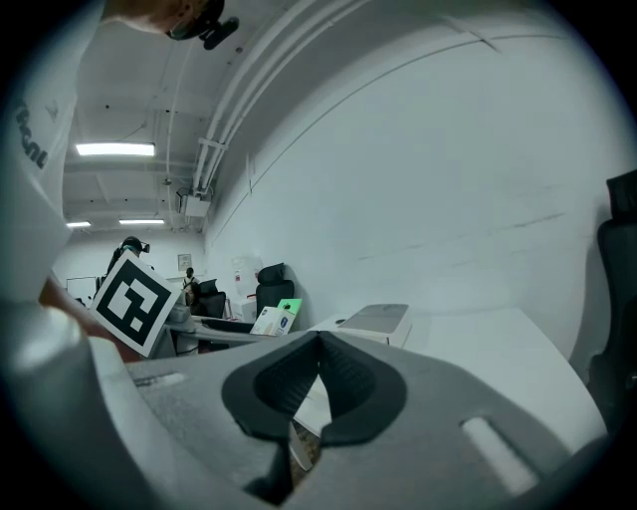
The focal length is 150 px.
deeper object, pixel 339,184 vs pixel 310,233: pixel 310,233
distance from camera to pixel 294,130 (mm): 1110
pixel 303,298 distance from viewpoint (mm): 1121
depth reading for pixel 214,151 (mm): 1498
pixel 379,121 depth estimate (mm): 638
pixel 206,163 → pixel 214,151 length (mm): 682
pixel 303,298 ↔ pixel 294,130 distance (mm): 1446
